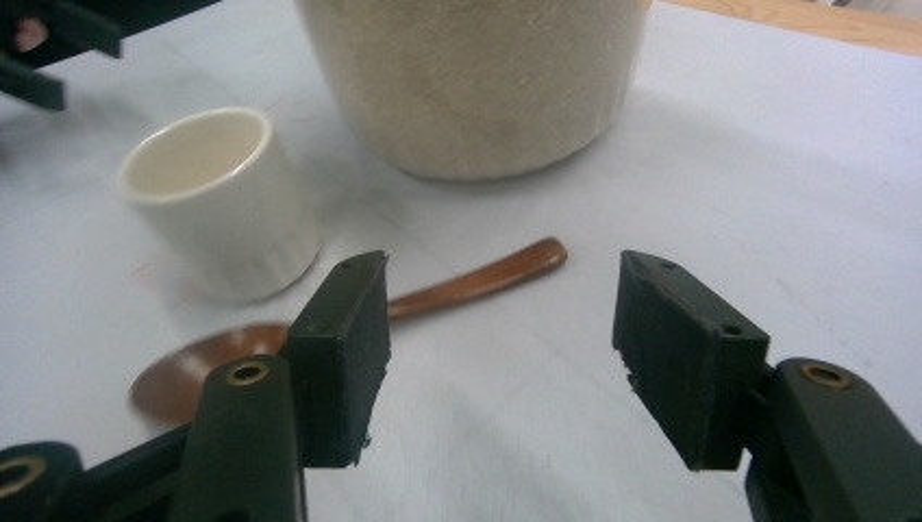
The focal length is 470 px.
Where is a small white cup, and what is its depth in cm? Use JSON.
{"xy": [209, 185], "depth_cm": 17.4}
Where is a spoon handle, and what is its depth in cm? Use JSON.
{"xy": [540, 257], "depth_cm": 21.5}
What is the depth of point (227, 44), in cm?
44.1
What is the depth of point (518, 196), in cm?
24.9
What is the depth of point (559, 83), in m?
0.203
